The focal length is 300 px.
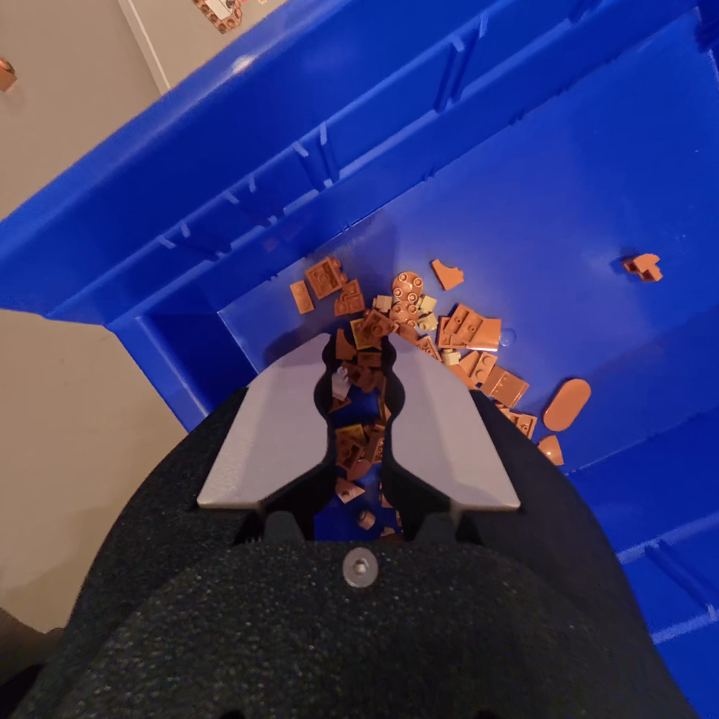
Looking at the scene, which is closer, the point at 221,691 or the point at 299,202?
the point at 221,691

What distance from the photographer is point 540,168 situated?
14.4 cm

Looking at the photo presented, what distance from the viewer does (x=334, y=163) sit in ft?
0.307

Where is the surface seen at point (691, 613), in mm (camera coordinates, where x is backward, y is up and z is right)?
(-107, -90, 118)

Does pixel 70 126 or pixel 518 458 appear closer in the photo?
pixel 518 458

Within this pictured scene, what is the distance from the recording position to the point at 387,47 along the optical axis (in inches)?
2.63

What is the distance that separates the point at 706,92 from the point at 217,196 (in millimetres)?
217

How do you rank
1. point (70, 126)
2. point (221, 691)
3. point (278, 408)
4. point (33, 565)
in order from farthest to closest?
point (33, 565)
point (70, 126)
point (278, 408)
point (221, 691)

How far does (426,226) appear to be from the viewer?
0.495ft

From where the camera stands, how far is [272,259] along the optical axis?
0.137 meters

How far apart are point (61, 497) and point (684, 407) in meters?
0.375

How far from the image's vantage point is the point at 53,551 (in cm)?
20.2

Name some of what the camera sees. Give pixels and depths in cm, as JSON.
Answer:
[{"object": "brown plate", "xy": [375, 328], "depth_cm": 15.2}]

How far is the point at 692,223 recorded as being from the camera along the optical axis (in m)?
0.147

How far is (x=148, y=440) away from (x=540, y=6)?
0.819 ft

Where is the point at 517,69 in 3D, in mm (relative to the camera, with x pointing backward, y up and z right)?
(-98, 94, 51)

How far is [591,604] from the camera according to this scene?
49mm

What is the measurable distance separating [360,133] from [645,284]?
162mm
